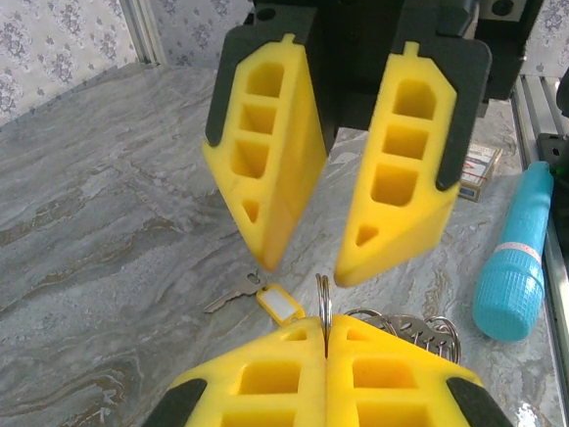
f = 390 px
Would a person carrying the small box at (482, 158) over to the key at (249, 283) have to move it toward the right or the left side of the photo? Return JSON.
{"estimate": "left"}
Does the small box at (482, 158) need to move down or up in the image so that it reaches the key? Return JSON.
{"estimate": "down"}
